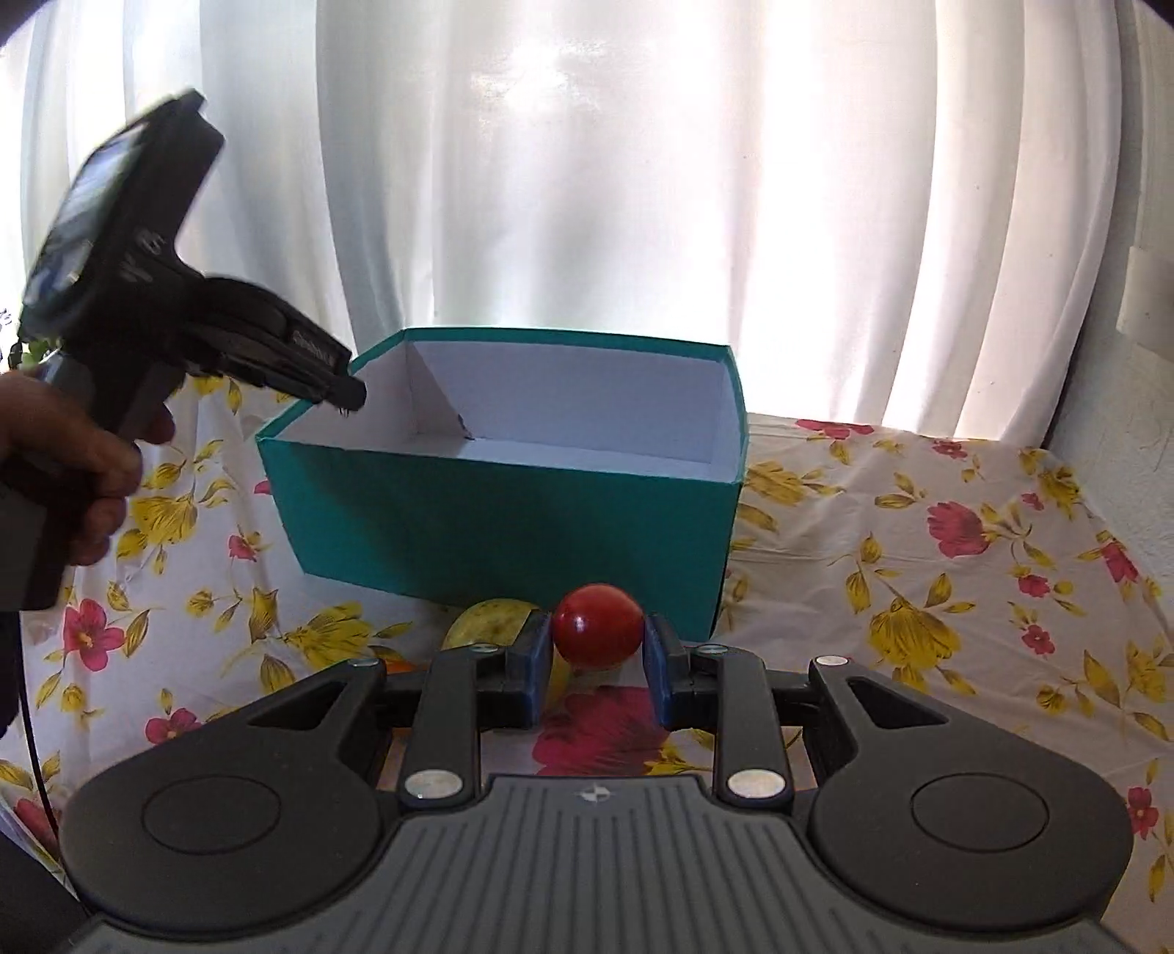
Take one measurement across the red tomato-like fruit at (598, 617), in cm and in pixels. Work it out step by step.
Actual size ≈ 2.2 cm
Endpoints: (598, 583), (598, 668)
Size in the image = 668 - 583 = 85 px
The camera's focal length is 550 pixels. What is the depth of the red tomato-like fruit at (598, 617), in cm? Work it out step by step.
Distance from the camera = focal length · actual size / size in the image = 550 · 2.2 / 85 = 14.2 cm
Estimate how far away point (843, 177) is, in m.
0.394
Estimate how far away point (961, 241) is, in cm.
38.9
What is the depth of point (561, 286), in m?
0.515
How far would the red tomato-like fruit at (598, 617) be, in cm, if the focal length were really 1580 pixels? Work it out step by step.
Distance from the camera = focal length · actual size / size in the image = 1580 · 2.2 / 85 = 40.9 cm
